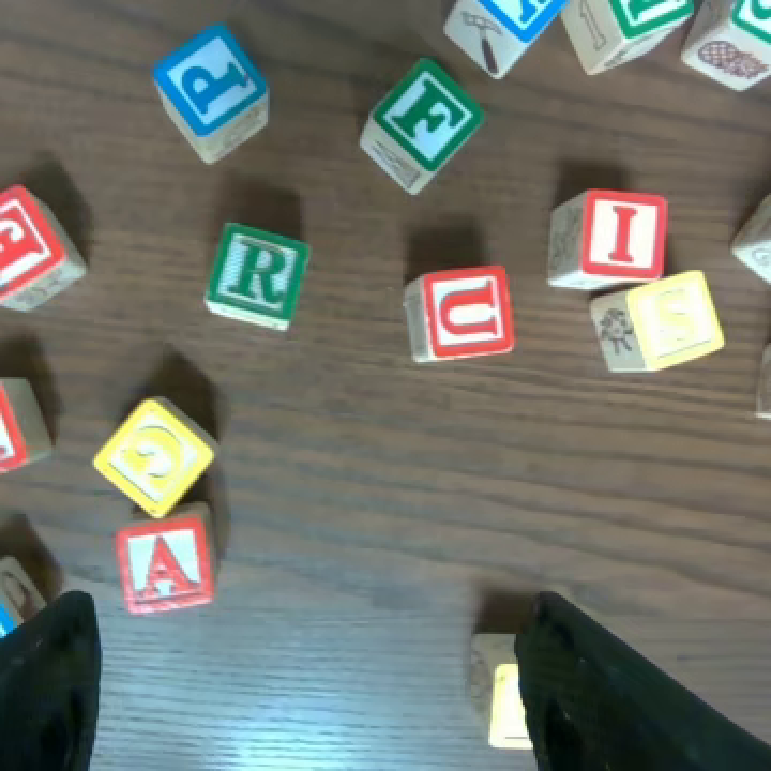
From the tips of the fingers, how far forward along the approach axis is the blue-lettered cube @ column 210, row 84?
about 18.4 centimeters
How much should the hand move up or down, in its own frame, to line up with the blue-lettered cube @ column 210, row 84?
6.0 centimeters up
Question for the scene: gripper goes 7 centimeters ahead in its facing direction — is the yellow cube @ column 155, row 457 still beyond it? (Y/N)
Y
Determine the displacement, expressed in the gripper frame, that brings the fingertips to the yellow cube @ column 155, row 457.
5.0 centimeters left, then 5.2 centimeters down, then 12.9 centimeters forward
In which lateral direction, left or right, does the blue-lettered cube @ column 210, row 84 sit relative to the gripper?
left
